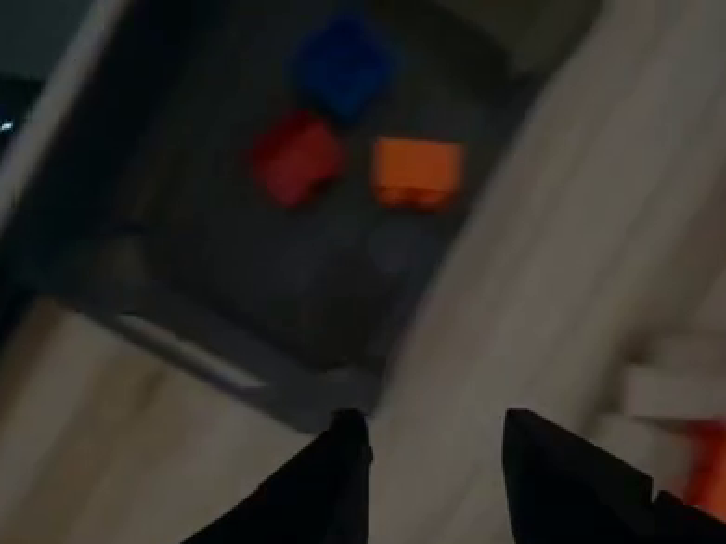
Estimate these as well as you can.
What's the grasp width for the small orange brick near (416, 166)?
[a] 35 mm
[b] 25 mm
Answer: [a]
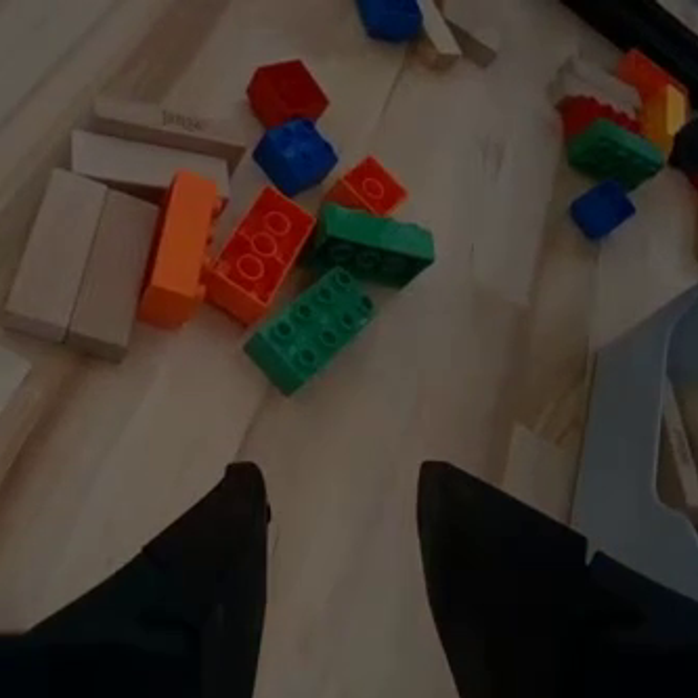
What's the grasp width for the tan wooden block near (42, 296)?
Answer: 24 mm.
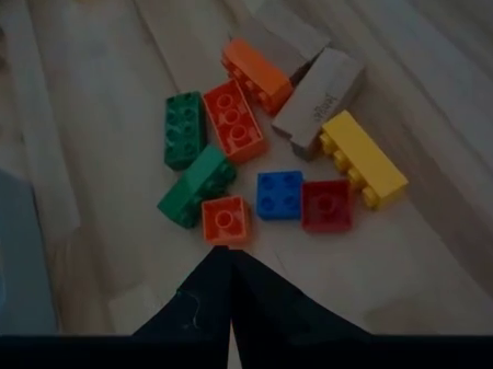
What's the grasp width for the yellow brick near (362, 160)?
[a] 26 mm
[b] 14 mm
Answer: [a]
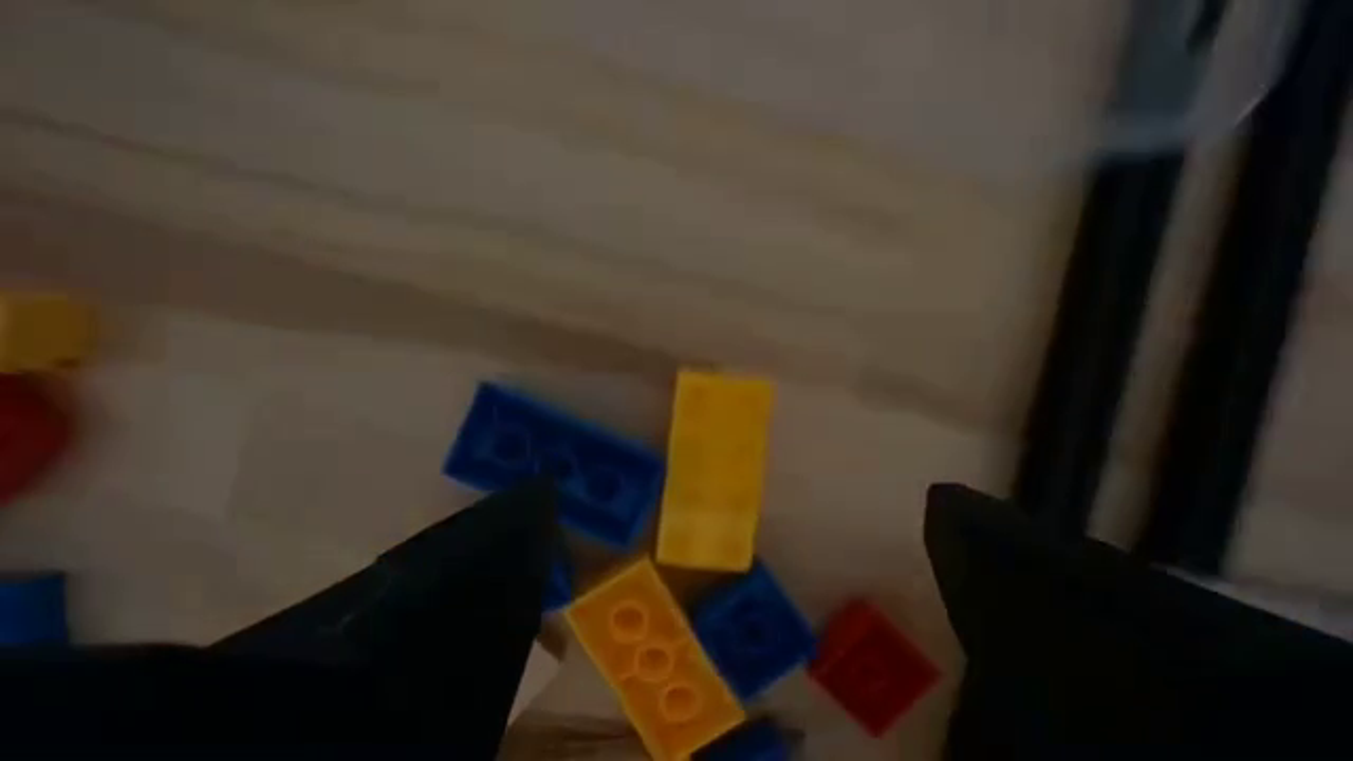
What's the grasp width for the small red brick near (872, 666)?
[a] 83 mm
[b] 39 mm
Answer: [b]
